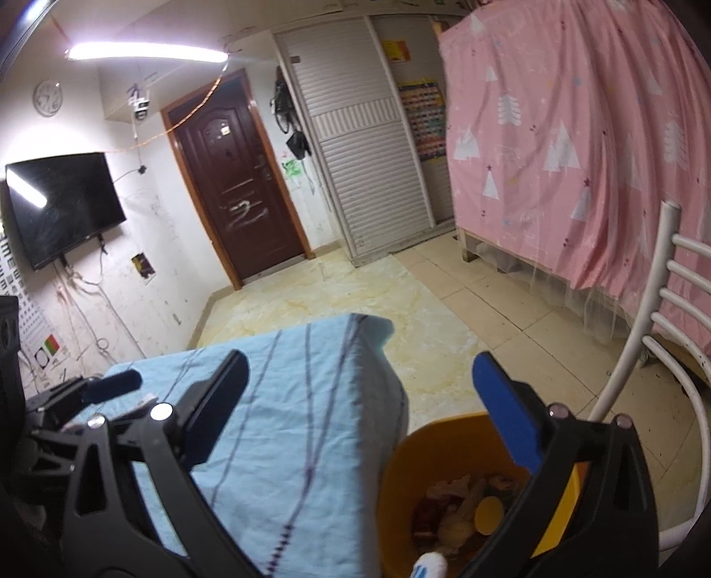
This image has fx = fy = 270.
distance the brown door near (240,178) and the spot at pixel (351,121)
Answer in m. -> 1.21 m.
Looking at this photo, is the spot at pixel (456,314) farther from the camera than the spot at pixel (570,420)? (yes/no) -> Yes.
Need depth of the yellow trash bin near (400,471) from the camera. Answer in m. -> 0.26 m.
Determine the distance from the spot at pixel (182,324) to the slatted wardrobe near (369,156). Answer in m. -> 1.95 m.
